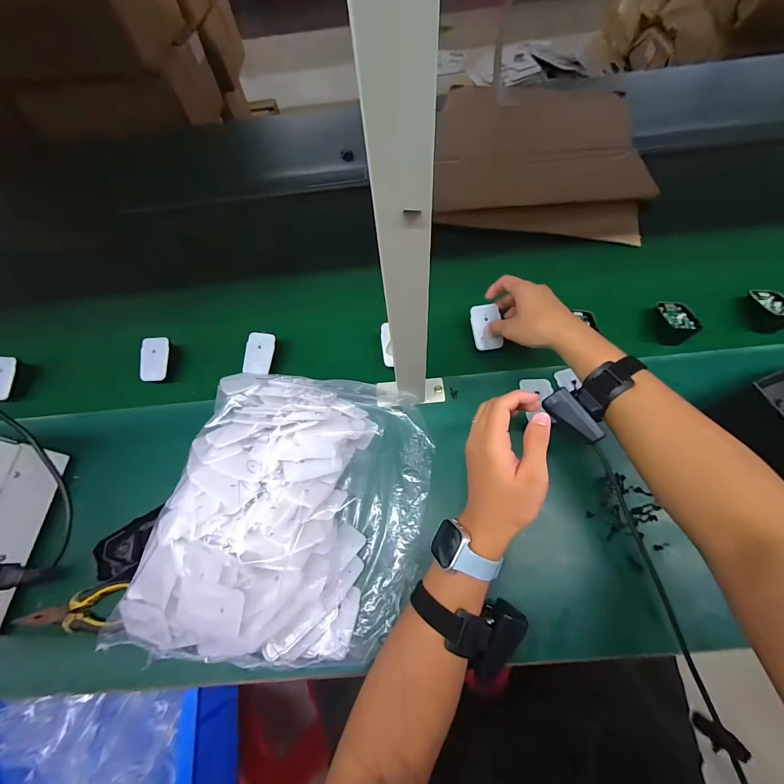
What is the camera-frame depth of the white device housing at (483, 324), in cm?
50.5
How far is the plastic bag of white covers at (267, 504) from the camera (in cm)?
39.2
